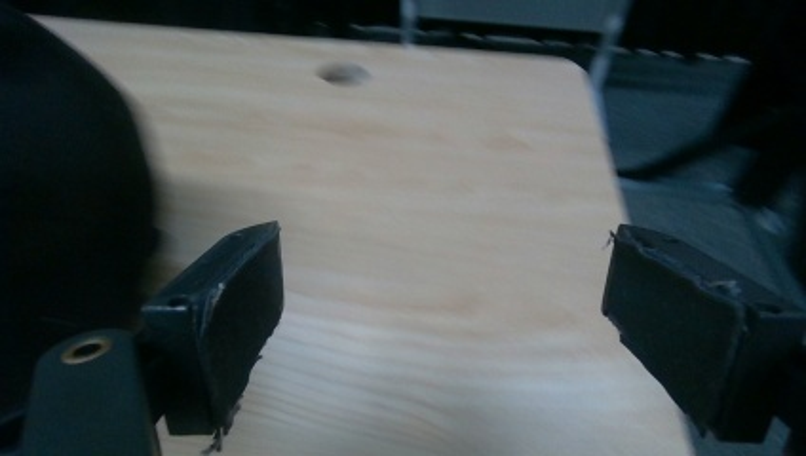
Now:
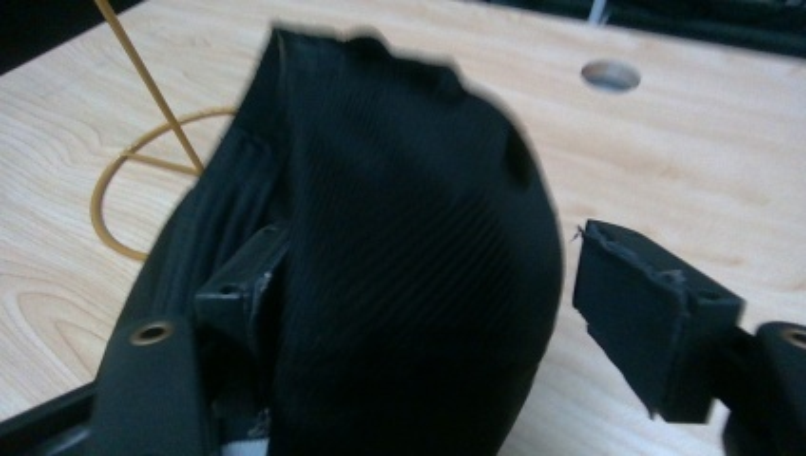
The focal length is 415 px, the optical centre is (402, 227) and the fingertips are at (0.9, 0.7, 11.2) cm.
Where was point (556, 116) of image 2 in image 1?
[292, 106]
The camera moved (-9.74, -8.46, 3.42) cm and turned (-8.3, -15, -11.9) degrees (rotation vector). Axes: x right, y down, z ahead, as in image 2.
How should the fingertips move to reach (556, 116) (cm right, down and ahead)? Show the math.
Same point in image 1: (292, 106)
Lens distortion: small
Without the rotation = (292, 106) rotated by (8.3, 15, 11.9) degrees = (434, 32)
Disparity in x = 434 - 556 = -122 px
Pixels from centre = 434 - 402 = 32 px
Depth = (focal length · move right - pixels from centre · move ahead) / disparity = (415 · (-9.74) - 32 · 3.42) / (-122) = (-4042.1 - 109.44) / (-122) = -4151.54 / (-122) = 34.0 cm
Right of the camera = (x - centre x) · depth / focal length = (556 - 402) · 34.0 / 415 = 12.6 cm
Down from the camera = (y - centre y) · depth / focal length = (116 - 227) · 34.0 / 415 = -9.1 cm
Offset = (right, down, depth) - fingertips = (12.6, -9.1, 34.0) - (0.9, 0.7, 11.2) = (11.7, -9.8, 22.8) cm
Between the fingers? no
